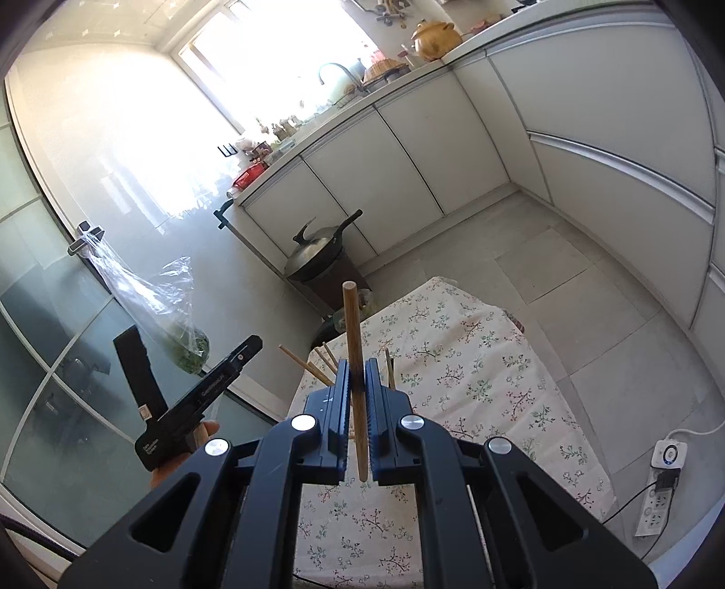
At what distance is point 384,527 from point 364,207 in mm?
1254

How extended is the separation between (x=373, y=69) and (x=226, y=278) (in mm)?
1213

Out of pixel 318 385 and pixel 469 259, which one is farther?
pixel 469 259

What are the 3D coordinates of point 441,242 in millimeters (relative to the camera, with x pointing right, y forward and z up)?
(398, 1359, 262)

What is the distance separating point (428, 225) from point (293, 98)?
48.17 inches

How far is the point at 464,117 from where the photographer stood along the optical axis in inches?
40.43

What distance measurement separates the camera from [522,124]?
71.6 centimetres

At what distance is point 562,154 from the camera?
1.968ft

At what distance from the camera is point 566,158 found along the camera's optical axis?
1.942ft

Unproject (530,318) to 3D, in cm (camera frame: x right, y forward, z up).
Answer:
(52.0, 75.3, -7.1)

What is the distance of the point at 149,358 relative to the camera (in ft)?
1.589

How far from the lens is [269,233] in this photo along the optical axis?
1365 millimetres

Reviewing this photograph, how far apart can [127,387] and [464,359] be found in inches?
27.06

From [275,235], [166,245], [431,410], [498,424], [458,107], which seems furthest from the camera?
[275,235]

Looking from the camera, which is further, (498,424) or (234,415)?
(234,415)

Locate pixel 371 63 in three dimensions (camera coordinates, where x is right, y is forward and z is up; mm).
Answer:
(60, 1270, 1403)

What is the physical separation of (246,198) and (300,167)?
310 millimetres

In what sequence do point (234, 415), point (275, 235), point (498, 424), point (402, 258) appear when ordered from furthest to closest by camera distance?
point (402, 258) → point (275, 235) → point (234, 415) → point (498, 424)

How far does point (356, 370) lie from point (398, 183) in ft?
4.128

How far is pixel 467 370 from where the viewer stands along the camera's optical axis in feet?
1.584

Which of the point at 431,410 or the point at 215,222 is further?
the point at 215,222

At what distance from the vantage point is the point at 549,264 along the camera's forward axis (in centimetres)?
83.3

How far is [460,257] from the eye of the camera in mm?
1180
